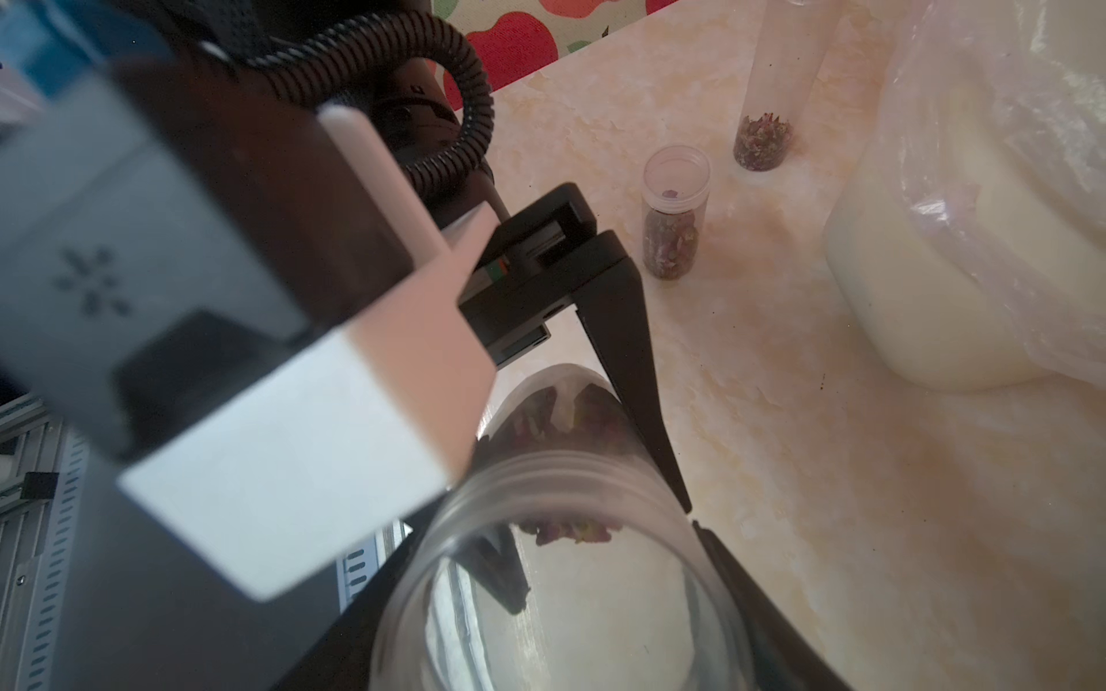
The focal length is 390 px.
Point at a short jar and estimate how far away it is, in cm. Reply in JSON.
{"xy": [675, 212], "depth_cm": 31.1}
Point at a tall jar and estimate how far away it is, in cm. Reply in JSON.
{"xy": [766, 90], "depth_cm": 35.5}
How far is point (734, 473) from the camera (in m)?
0.330
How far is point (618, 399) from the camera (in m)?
0.112
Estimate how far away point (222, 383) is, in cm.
4.2
